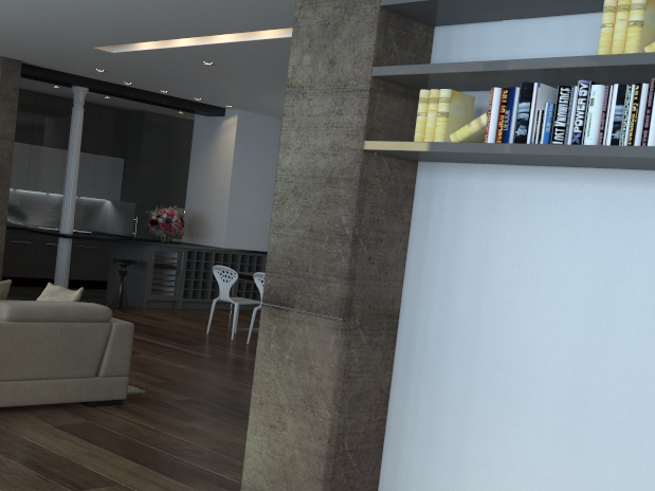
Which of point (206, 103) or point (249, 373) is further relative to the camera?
point (206, 103)

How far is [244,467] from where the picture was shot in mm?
4440

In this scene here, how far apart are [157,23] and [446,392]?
16.9 ft

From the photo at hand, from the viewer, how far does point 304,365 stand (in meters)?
4.23

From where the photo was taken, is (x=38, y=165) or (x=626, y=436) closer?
(x=626, y=436)

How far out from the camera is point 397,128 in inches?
167

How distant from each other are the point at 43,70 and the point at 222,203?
3.42 m

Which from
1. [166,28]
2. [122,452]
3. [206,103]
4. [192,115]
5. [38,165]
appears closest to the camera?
[122,452]

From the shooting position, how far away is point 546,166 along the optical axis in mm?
3961

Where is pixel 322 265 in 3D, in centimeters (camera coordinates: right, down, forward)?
(-3, 9, 420)

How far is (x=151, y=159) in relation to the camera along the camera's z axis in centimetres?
1557

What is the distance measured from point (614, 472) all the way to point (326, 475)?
1201mm

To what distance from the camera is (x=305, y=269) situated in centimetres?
426

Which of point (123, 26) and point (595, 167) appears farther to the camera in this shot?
point (123, 26)

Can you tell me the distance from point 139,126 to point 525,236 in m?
12.3

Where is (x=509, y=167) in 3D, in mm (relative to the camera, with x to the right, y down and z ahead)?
(768, -328, 4075)

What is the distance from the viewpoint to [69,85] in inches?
481

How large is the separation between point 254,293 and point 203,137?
2563 mm

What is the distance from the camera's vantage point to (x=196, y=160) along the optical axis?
1445 centimetres

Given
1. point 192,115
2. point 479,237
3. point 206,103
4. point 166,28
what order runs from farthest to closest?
point 192,115 > point 206,103 > point 166,28 > point 479,237

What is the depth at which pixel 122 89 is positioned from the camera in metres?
12.7

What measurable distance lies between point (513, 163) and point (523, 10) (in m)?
0.62

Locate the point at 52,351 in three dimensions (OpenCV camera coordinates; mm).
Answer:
(-1785, 689, 5958)
